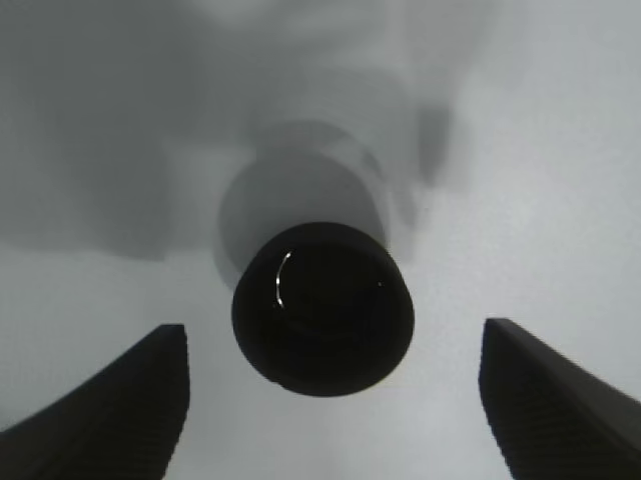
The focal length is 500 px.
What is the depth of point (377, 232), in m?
0.169
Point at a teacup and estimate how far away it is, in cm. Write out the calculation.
Position in the image: (323, 305)
Endpoints: (281, 233), (360, 390)
Size in pixels = √((360 − 281)² + (390 − 233)²) = 176 px
Physical size ≈ 5.7 cm
Distance = focal length × physical size / size in pixels = 500 × 5.7 / 176 = 16.2 cm
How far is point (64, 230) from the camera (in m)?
0.173
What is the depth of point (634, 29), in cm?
14.2
